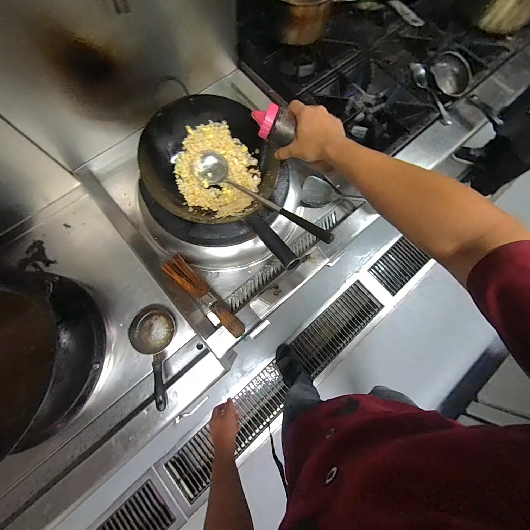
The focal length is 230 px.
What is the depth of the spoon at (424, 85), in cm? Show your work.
Opposite edges: (413, 62), (445, 125)
Physical size across the view ≈ 20.3 cm
Size in the image = √((445 - 413)² + (125 - 62)²) = 71 px
Depth = focal length × physical size / size in the image = 230 × 20.3 / 71 = 65.8 cm
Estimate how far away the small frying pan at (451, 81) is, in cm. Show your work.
Opposite edges: (450, 50), (495, 126)
Physical size across the view ≈ 24.6 cm
Size in the image = √((495 - 450)² + (126 - 50)²) = 88 px
Depth = focal length × physical size / size in the image = 230 × 24.6 / 88 = 64.3 cm
